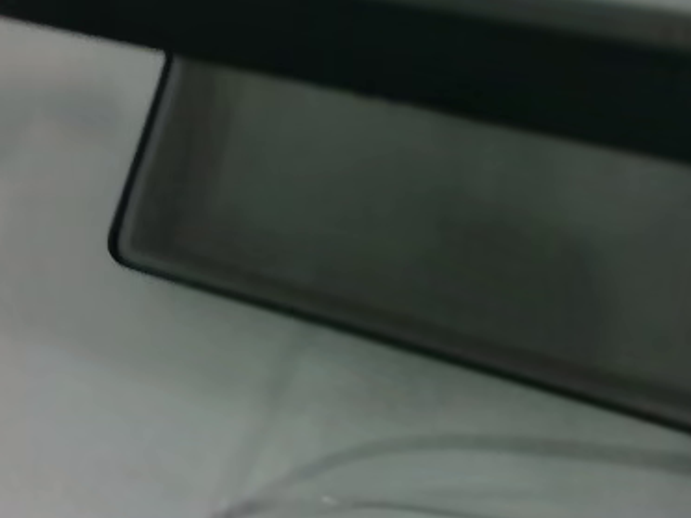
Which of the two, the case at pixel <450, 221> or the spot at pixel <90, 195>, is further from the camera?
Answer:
The spot at pixel <90, 195> is farther.
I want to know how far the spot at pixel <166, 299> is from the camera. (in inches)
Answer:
It's about 11.2 in away.
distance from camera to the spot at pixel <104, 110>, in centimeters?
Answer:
Around 30.2 cm.
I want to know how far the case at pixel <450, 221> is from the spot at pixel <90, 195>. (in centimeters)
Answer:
That's roughly 10.1 cm.
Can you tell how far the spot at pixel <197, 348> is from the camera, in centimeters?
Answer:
Roughly 28.4 cm.
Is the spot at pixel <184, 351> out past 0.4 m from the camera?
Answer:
no
